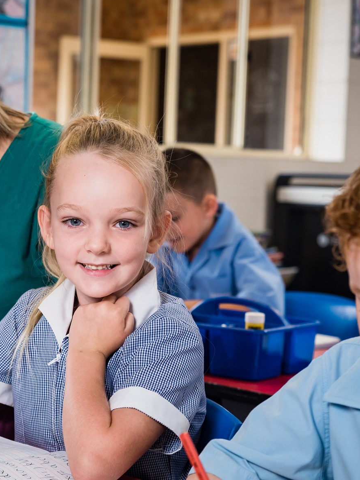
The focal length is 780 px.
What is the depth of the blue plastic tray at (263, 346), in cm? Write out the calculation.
Opposite edges: (190, 312), (316, 332)
Actual span ≈ 28.6 cm
Span in the image = √((316 - 190)² + (332 - 312)²) = 128 px
Distance from the camera = focal length · actual span / span in the image = 780 · 28.6 / 128 = 174.3 cm
